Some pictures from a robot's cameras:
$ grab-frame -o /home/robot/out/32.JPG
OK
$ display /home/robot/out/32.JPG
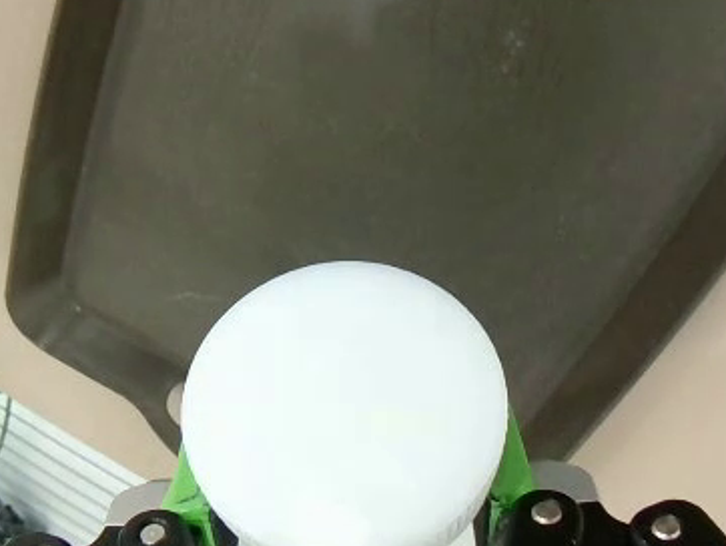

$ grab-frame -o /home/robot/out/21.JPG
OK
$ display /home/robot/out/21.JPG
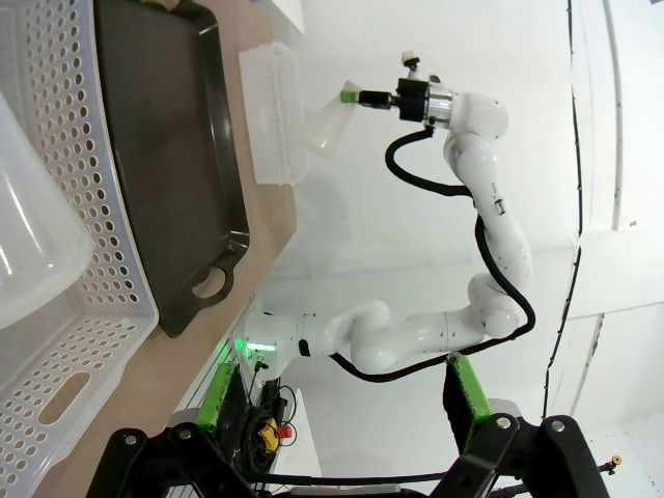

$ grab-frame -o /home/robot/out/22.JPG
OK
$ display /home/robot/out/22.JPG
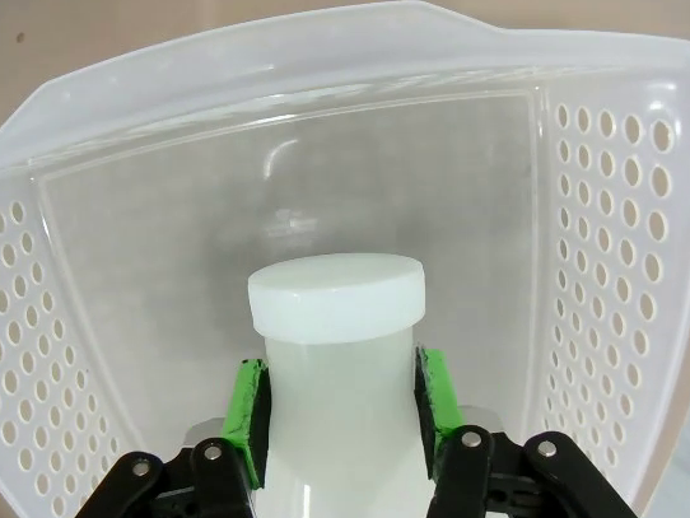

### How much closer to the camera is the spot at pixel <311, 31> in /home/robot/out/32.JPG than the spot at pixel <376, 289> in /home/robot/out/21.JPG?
159.5 cm

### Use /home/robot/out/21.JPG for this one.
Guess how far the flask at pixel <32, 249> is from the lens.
14.8 cm

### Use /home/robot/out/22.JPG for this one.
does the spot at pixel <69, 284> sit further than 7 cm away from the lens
yes

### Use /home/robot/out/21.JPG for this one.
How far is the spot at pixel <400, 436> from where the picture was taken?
204.4 cm

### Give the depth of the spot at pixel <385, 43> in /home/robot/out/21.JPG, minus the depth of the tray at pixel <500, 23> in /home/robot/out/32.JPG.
117.4 cm

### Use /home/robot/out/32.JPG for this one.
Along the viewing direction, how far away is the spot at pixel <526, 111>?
27.0 cm

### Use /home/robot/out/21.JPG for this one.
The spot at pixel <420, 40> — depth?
140.1 cm

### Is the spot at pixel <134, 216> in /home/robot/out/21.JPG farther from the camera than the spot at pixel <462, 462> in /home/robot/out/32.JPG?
yes

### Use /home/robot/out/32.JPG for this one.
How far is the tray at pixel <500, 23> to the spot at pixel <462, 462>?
19.6 cm

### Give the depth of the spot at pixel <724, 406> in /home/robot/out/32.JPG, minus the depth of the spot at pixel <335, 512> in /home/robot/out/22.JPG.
18.6 cm

